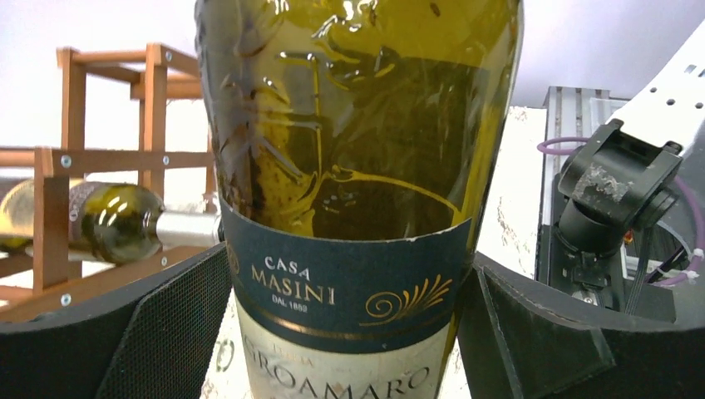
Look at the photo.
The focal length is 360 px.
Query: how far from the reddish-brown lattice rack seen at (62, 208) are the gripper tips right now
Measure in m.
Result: 0.249 metres
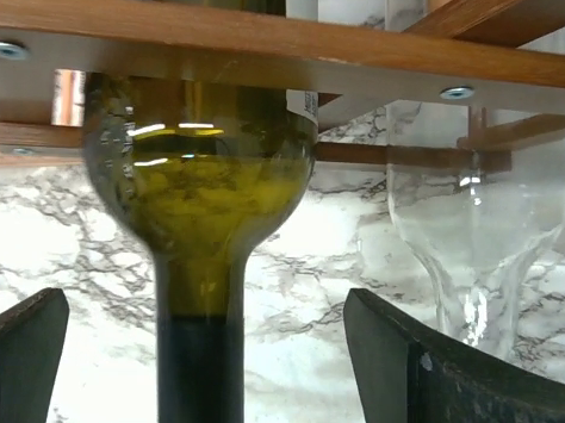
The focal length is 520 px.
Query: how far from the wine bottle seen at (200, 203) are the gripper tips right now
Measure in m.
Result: 0.029 metres
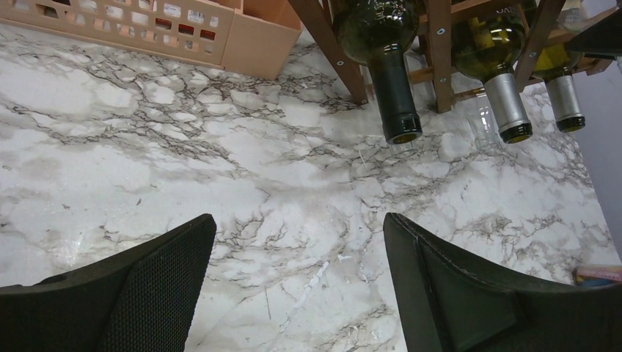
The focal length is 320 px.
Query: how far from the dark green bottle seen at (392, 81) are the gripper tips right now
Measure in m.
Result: 0.161 metres
